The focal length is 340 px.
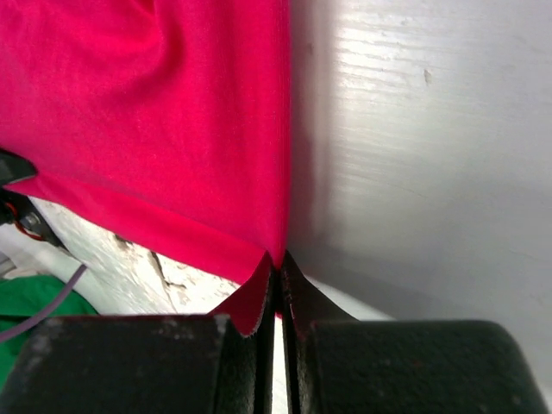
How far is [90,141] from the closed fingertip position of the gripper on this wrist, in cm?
11.0

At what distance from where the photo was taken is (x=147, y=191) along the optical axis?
167mm

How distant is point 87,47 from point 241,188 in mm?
84

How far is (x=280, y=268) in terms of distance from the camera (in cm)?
13.0

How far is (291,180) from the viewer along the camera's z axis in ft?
0.41

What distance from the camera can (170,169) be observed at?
0.484 feet

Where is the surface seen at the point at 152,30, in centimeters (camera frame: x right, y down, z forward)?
(-4.4, -6.1, 11.3)

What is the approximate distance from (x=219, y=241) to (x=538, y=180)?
123mm

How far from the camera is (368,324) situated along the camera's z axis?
34 millimetres

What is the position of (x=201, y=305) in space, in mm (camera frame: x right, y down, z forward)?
(-53, 60, 219)

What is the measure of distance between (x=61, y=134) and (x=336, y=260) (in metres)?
0.16

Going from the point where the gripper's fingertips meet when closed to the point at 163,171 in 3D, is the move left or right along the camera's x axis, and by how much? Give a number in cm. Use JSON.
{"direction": "left", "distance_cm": 5.2}

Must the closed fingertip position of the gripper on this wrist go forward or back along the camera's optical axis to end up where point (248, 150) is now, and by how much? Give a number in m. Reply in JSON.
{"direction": "back", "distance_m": 0.030}

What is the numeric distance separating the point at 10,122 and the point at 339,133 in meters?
0.20

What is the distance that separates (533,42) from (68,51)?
163mm

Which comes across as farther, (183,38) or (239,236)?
(239,236)

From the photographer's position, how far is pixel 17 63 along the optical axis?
169 mm

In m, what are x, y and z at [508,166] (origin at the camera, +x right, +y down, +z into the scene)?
(0.054, -0.011, 0.081)

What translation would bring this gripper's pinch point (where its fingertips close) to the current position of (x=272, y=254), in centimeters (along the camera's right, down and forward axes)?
(-0.3, -0.1, -1.0)

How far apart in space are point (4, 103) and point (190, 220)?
0.13 m

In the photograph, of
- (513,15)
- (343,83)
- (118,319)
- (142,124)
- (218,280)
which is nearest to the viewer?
(118,319)

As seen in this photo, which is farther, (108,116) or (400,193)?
(108,116)

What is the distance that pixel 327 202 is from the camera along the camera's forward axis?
0.12 meters

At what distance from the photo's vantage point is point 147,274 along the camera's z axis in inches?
9.45

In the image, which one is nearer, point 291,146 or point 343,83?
point 343,83

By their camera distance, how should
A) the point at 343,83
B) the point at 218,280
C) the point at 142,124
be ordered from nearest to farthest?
the point at 343,83 < the point at 142,124 < the point at 218,280

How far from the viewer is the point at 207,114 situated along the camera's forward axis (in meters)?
0.12
